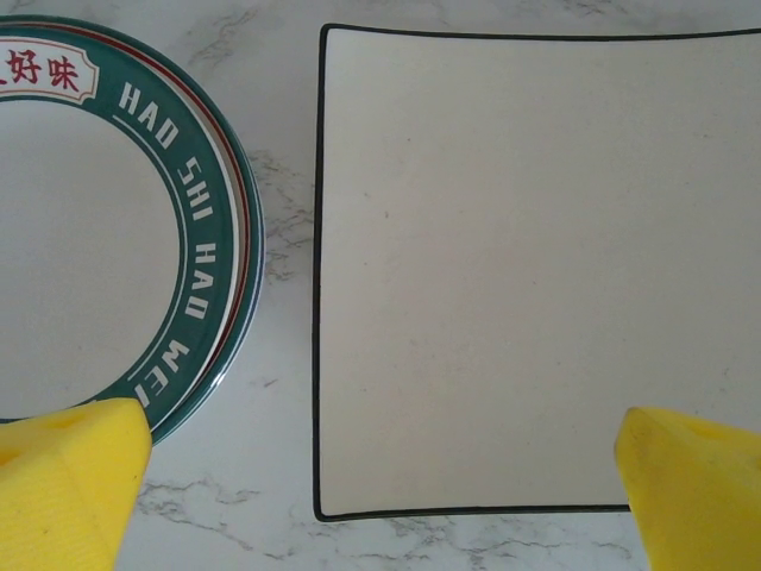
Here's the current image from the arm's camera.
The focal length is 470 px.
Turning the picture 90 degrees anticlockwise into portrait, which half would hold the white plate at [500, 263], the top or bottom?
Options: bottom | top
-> top
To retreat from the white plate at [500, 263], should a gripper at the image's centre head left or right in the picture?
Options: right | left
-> left
